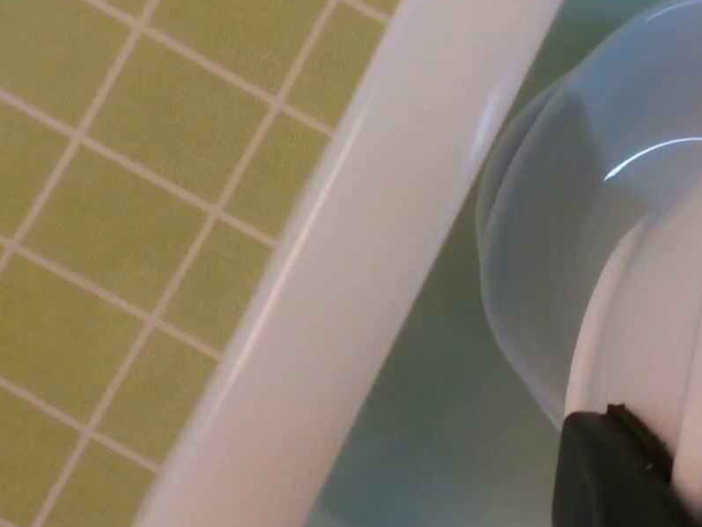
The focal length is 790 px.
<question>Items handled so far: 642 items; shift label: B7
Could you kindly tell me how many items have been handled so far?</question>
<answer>642 items</answer>
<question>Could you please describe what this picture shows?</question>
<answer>A close-up view shows a translucent rounded container and a pale curved object near a dark gripper, inside a white-rimmed basin or tub beside a green surface with a pale grid pattern.</answer>
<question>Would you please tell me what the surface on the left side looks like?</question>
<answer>Green squares with pale grid lines</answer>
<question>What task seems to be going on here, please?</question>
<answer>The gripper seems to be handling a pale curved object by a translucent container, though the exact task is unclear.</answer>
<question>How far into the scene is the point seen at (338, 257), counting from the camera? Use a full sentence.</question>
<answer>The point seen at (338, 257) has a depth from the camera of 10.7 centimeters.</answer>
